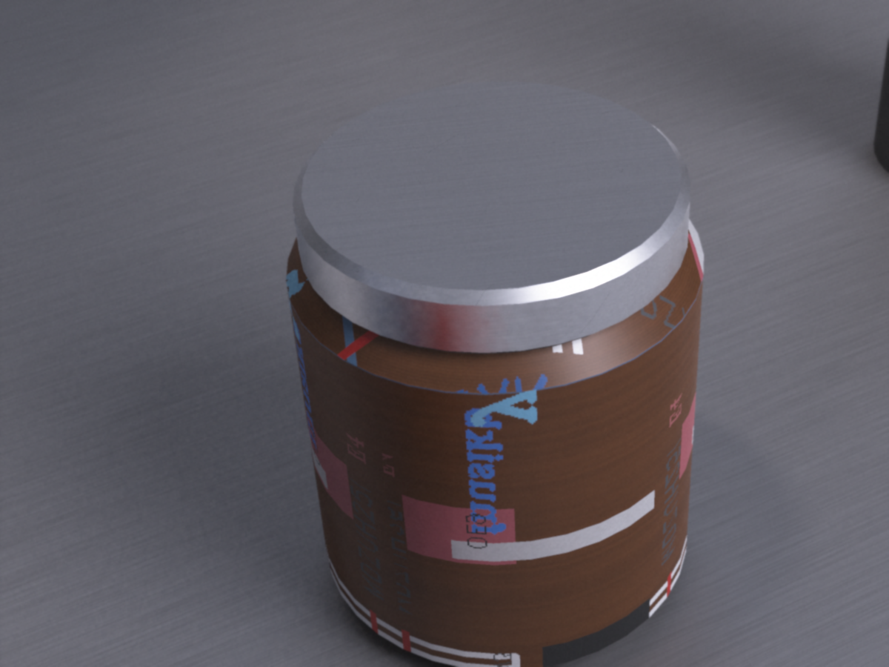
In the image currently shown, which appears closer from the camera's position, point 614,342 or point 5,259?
point 614,342

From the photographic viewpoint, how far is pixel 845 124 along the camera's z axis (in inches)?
20.24

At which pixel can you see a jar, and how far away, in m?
[499,367], 0.286 m

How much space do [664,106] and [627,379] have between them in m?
0.255

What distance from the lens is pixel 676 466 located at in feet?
1.070

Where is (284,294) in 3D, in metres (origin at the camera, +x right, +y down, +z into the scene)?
(-0.048, -0.012, 0.457)

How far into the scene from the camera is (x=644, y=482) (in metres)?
0.316

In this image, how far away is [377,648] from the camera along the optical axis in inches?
13.80

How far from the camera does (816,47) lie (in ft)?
1.824

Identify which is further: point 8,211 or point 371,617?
point 8,211

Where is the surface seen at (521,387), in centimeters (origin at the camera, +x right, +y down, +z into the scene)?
(1.4, 1.0, 28.6)

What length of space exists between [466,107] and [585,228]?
0.170 ft

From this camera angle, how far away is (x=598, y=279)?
28.0cm

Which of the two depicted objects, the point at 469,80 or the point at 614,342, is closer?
the point at 614,342

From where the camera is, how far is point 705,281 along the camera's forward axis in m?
0.451

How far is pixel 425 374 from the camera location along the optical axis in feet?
0.946

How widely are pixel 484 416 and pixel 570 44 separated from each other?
1.006ft

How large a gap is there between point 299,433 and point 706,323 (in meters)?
0.120
